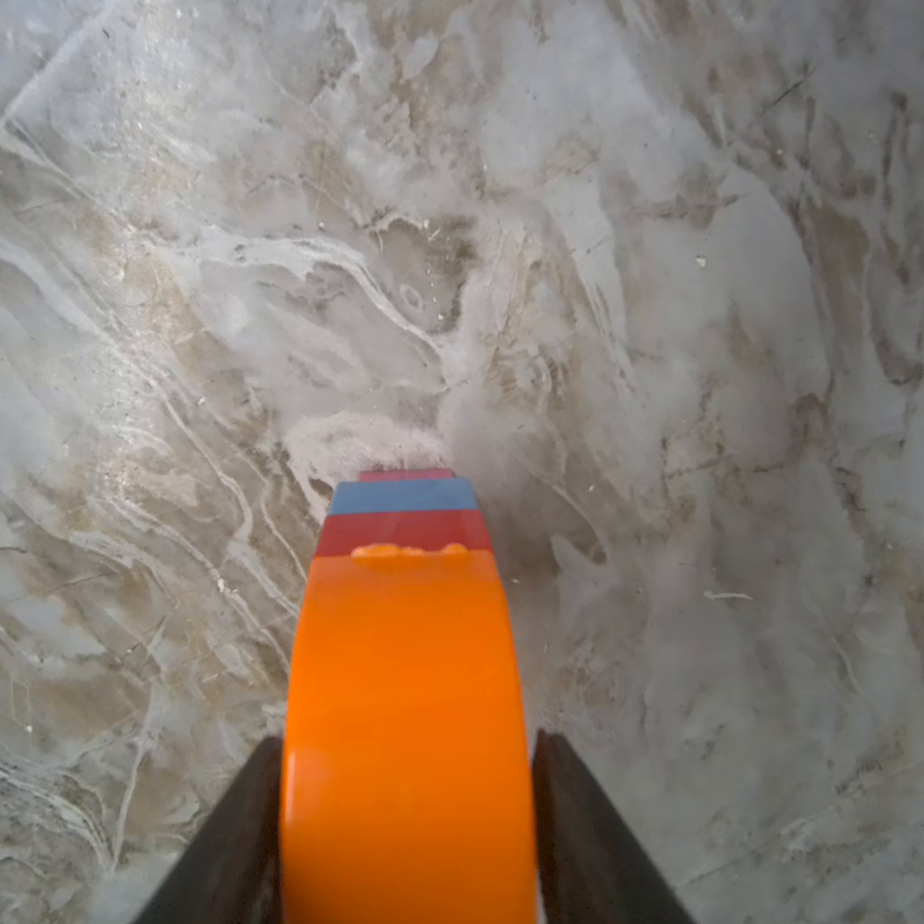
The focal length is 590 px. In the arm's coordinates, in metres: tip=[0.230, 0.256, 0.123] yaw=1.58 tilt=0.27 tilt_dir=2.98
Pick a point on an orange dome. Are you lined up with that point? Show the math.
Orange dome: at (407, 683)
Where the gripper would land: (420, 767)
Offset right in the picture ≈ -0.003 m
Offset up in the picture ≈ 0.019 m
Picture right, in the arm's axes = (cos(yaw), sin(yaw)) = (cos(1.58), sin(1.58)) = (-0.009, 1.000)
Picture up, in the arm's axes = (-sin(yaw), cos(yaw)) = (-1.000, -0.009)
Move = offset right × picture right + offset up × picture up = -0.003 × (-0.009, 1.000) + 0.019 × (-1.000, -0.009) = (-0.019, -0.003) m
New position = tip + move = (0.230, 0.256) + (-0.019, -0.003) = (0.211, 0.253) m
Length of the move = √((-0.019)² + (-0.003)²) = 0.019 m
Lined up (within 0.02 m)? 0.019 < 0.02, so yes
